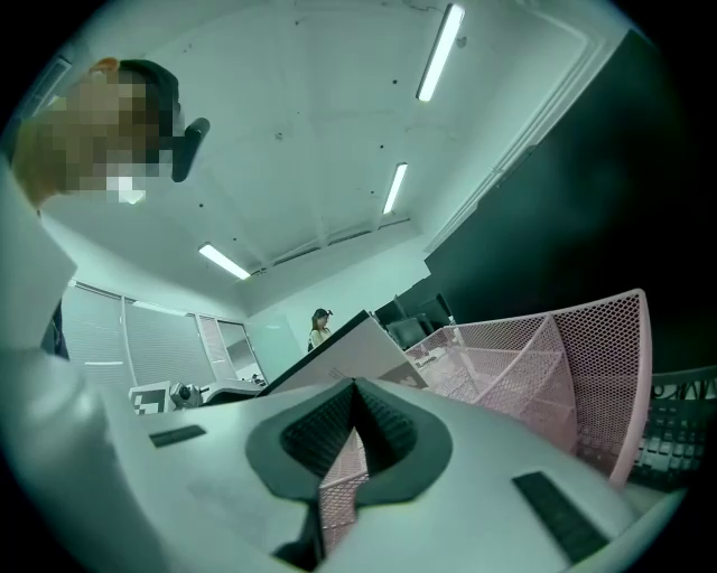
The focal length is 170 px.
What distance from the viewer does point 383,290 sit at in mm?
3672

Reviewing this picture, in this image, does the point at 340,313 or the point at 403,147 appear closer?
the point at 403,147

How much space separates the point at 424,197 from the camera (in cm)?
359.0

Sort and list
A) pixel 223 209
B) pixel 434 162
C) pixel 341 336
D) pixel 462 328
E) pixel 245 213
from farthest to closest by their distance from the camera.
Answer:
1. pixel 434 162
2. pixel 245 213
3. pixel 223 209
4. pixel 462 328
5. pixel 341 336

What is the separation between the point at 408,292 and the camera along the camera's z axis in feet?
4.034

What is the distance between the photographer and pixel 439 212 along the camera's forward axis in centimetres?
343.6

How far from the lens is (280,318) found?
130.52 inches

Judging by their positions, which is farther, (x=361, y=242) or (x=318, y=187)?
(x=361, y=242)

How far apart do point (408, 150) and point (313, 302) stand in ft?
11.376

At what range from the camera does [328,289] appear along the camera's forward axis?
11.806ft

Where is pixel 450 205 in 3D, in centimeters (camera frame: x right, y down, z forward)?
(191.5, -171.0, 309.3)

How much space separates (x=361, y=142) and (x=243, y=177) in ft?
5.758

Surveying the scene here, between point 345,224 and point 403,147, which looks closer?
point 403,147

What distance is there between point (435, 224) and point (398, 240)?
98.6 cm

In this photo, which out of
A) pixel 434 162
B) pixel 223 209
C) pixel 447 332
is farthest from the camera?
pixel 434 162

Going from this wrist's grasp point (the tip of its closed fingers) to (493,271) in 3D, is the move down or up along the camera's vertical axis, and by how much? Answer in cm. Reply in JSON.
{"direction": "up", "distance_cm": 7.8}

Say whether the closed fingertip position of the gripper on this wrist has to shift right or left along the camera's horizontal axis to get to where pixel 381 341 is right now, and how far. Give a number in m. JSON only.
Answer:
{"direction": "right", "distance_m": 0.030}

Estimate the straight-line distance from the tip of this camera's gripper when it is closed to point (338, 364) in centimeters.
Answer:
7.3

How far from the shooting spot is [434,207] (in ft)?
11.503

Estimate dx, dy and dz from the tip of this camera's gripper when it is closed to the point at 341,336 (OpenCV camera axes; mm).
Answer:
(-11, -3, 59)

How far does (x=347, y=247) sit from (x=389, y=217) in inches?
56.96

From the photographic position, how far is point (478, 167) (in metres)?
2.147

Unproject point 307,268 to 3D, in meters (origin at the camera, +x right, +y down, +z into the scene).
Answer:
(-1.171, -0.428, 3.722)

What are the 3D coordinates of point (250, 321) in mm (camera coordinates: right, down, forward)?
(-2341, 751, 3241)

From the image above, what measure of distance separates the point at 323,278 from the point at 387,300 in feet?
4.842

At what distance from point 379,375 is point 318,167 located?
112.51 inches

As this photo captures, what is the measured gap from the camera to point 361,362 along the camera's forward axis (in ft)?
0.567
